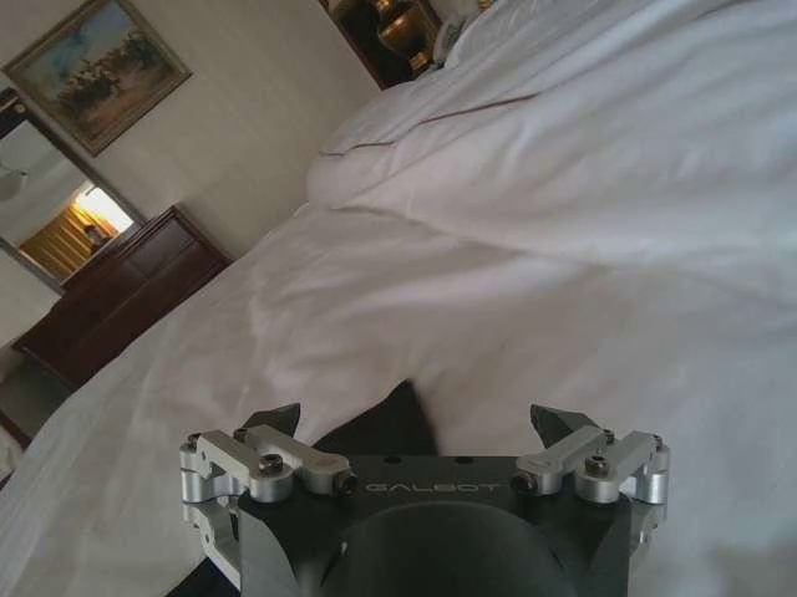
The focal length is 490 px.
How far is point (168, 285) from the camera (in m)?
2.870
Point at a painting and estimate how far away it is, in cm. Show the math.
Location: (101, 69)
Opposite edges: (46, 114), (150, 26)
Size in pixels = √((150 − 46)² + (114 − 26)²) = 136 px
Real size ≈ 81.1 cm
Distance from the camera = focal length × real size ÷ size in pixels = 490 × 81.1 ÷ 136 = 292.2 cm
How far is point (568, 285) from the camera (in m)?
0.353
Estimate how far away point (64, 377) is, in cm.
280.2
